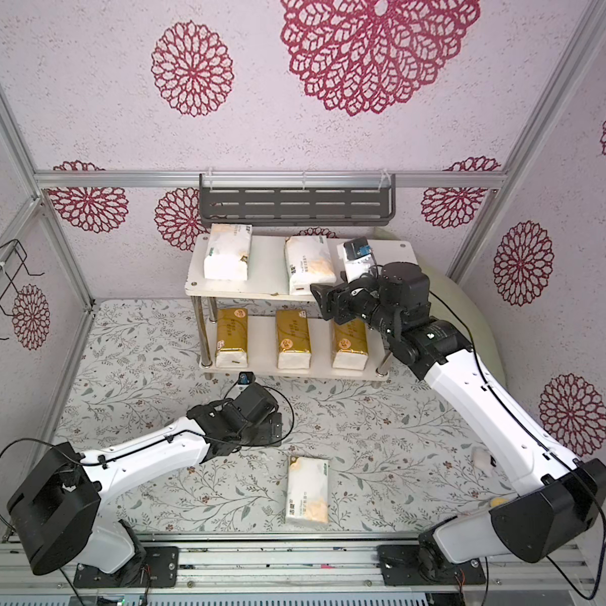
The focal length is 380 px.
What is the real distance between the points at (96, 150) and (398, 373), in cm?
97.6
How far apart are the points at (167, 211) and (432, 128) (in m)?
0.689
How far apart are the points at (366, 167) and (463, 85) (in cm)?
24.7
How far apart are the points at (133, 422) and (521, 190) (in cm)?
114.0
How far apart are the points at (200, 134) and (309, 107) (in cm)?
25.6
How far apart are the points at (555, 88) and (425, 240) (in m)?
0.429
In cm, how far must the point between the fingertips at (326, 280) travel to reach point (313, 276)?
3.6
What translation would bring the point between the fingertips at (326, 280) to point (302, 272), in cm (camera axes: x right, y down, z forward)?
-5.1, -1.3, -1.7
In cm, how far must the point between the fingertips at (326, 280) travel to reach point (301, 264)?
6.0
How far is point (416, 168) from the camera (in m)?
0.962
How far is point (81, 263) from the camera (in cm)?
117.2
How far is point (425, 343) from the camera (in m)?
0.521
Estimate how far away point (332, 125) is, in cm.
87.3
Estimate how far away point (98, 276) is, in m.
1.209
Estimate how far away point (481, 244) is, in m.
1.081
